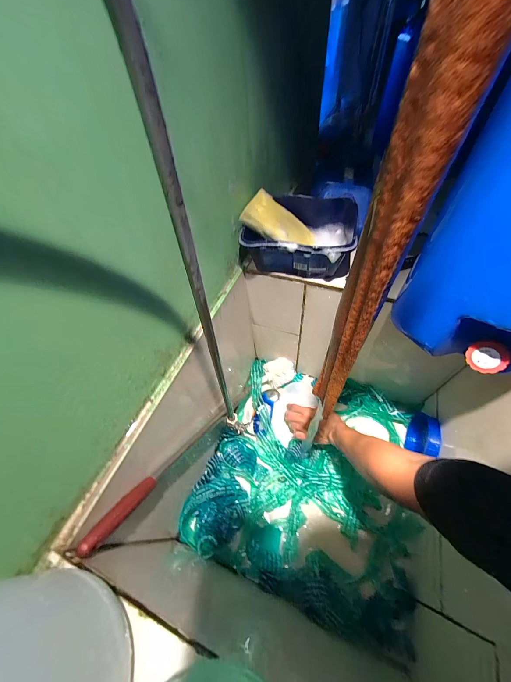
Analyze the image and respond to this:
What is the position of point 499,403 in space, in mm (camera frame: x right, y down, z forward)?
(370, 94, 383)

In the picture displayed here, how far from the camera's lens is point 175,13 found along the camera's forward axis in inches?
12.94

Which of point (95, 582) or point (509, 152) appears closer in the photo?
point (509, 152)

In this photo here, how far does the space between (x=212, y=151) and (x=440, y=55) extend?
0.534 metres

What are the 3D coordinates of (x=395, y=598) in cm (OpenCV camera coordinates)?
(25.3, 46.6, 45.8)

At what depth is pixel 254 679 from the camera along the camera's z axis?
18.1cm

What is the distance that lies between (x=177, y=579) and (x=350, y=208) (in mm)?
820

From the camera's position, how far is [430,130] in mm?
112

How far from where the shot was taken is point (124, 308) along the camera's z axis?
0.280m

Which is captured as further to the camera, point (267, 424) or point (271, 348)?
point (271, 348)

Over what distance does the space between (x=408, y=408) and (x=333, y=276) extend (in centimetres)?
44.6

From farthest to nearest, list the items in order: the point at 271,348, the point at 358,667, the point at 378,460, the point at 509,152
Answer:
the point at 271,348 > the point at 358,667 > the point at 378,460 > the point at 509,152

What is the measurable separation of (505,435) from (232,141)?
697 mm

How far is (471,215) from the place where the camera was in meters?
0.232

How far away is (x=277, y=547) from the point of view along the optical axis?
1.772 feet

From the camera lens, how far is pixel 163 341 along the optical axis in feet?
1.181

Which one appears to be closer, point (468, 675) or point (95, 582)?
point (95, 582)

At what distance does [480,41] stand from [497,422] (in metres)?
0.465

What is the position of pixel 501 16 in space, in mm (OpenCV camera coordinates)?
(85, -112, 87)

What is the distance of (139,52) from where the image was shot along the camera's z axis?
121 mm

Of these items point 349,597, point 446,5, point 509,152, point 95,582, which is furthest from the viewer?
point 349,597

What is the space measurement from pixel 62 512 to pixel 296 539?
17.80 inches

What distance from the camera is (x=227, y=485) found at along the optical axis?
1.806 ft
